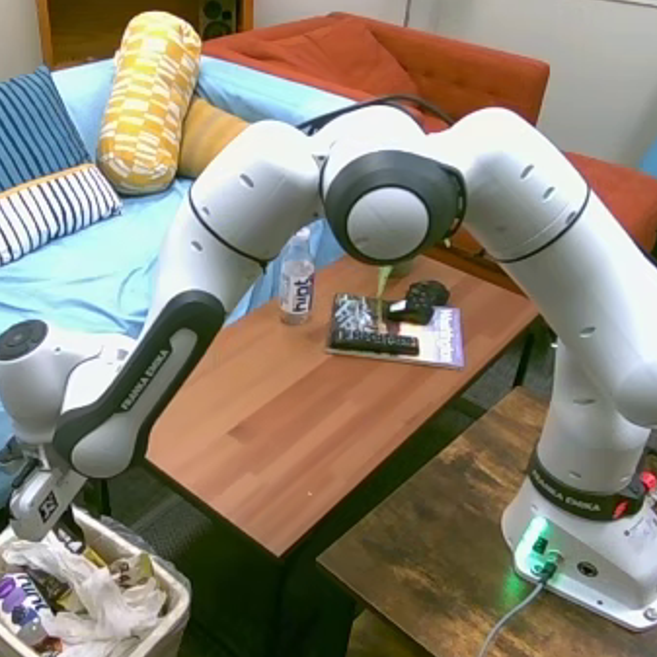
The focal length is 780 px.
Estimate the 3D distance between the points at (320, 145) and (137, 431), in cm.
34.6
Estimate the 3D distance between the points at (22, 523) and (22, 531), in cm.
1.5
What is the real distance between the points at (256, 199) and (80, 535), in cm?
55.8
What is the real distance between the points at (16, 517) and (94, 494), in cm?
15.4
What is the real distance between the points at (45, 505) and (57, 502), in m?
0.023
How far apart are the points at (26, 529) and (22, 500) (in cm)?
4.1
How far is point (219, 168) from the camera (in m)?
0.755
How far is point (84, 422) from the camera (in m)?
0.805
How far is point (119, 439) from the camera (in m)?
0.808
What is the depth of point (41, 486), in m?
0.932
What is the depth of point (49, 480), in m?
0.943
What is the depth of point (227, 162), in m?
0.749
